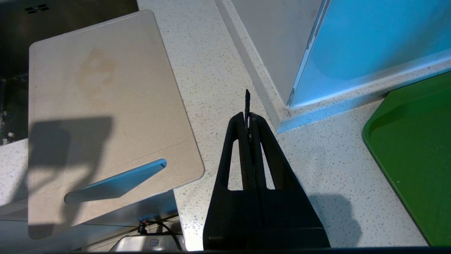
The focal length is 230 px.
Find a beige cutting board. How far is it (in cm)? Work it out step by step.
Position in the image: (102, 116)
Edges: (28, 144), (179, 93)
Apparent size = √((179 − 28)² + (144 − 93)²) = 159 px
Real size ≈ 25.0 cm
Depth = focal length × real size ÷ apparent size = 230 × 25.0 ÷ 159 = 36.2 cm
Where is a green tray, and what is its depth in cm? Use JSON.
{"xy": [415, 151], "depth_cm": 32.3}
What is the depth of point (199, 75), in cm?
40.1
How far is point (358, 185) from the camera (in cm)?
31.1
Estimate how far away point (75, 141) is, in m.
0.351
